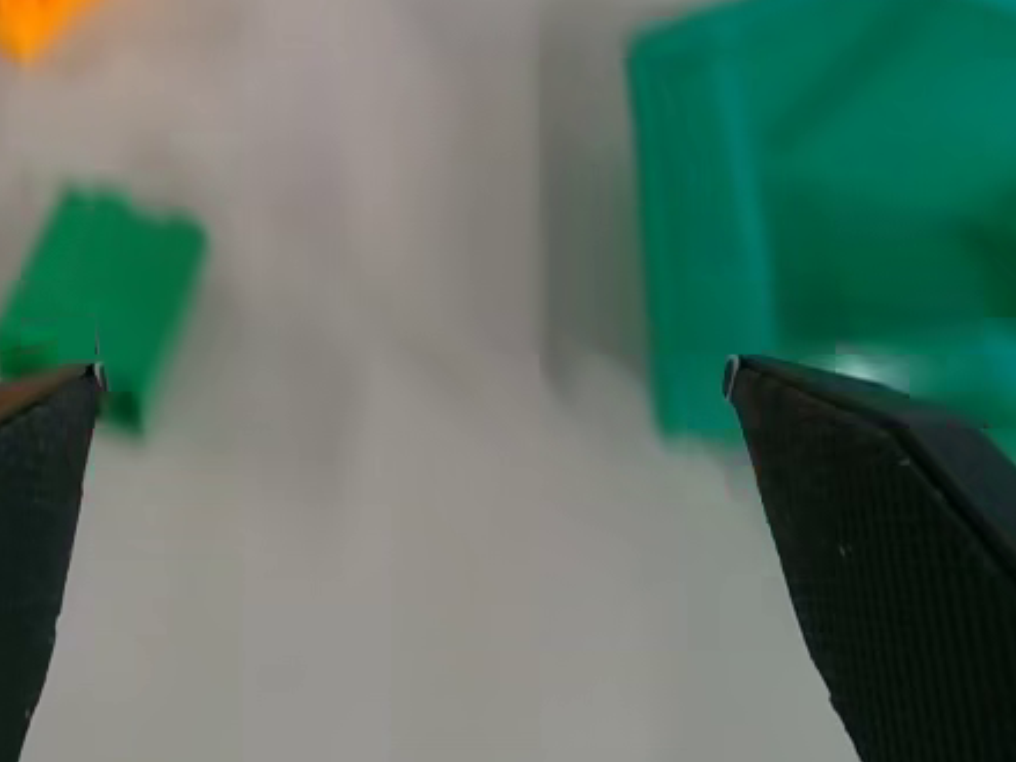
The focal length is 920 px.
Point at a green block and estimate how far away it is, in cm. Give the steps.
Location: (105, 288)
Edges: (24, 273), (180, 332)
Size in pixels = √((180 - 24)² + (332 - 273)²) = 167 px
True size ≈ 3.3 cm
Distance from the camera = focal length × true size / size in pixels = 920 × 3.3 / 167 = 18.2 cm
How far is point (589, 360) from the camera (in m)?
0.239
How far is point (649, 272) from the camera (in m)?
0.222
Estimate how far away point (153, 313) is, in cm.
18.6
